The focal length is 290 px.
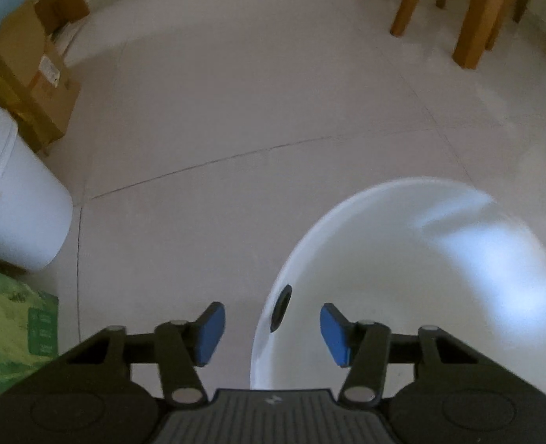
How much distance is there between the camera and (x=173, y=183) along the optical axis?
1.623ft

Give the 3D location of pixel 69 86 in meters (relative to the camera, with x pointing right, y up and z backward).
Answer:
(-0.572, 0.390, -0.607)

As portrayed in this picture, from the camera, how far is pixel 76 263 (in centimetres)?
43.8

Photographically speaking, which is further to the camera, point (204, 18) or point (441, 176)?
point (204, 18)

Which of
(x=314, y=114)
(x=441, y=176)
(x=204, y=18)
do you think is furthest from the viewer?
(x=204, y=18)

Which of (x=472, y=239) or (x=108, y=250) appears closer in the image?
(x=472, y=239)

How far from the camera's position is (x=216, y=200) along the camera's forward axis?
0.476m

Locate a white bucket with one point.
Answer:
(20, 211)

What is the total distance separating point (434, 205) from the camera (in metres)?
0.175

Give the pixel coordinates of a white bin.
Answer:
[415, 290]

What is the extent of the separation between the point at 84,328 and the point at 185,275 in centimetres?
20.8

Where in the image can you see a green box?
(0,341)

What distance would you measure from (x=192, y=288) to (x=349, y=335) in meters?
0.355

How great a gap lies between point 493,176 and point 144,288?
69.8 cm

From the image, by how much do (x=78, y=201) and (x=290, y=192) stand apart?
420 mm

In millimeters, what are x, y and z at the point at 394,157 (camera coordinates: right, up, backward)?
(225, 122, -502)

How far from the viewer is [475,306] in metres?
0.188

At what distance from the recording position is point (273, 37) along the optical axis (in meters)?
0.697

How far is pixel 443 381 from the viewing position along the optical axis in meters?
0.057

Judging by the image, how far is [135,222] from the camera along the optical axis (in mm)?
466
